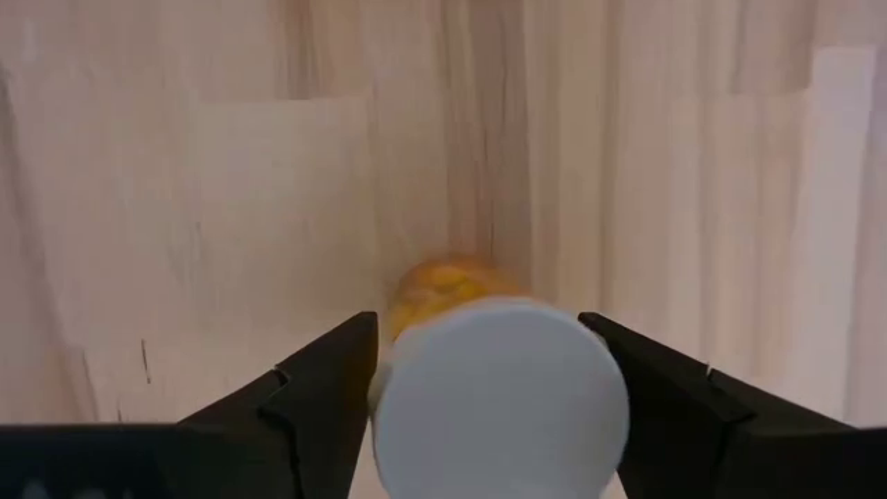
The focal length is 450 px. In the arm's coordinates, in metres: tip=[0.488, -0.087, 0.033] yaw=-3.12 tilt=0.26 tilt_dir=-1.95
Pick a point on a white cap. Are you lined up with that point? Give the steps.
White cap: pixel (495, 395)
Going straight down, the gripper lands at: (484, 329)
Gap right in the picture: about -0.005 m, ignoring height (the point only appears right of the landing spot because of the viewpoint)
Gap up in the picture: about -0.002 m
Picture right, in the arm's axes = (cos(yaw), sin(yaw)) = (cos(-3.12), sin(-3.12)) = (-1.000, -0.022)
Picture up, in the arm's axes = (-sin(yaw), cos(yaw)) = (0.022, -1.000)
Move = gap right * picture right + gap up * picture up = -0.005 * (-1.000, -0.022) + (-0.002) * (0.022, -1.000) = (0.005, 0.002) m
Target = tip + move = (0.488, -0.087) + (0.005, 0.002) = (0.493, -0.085) m
Distance to move = sqrt(0.005^2 + 0.002^2) = 0.005 m
Lined up (within 0.02 m)? 0.005 < 0.02, so yes
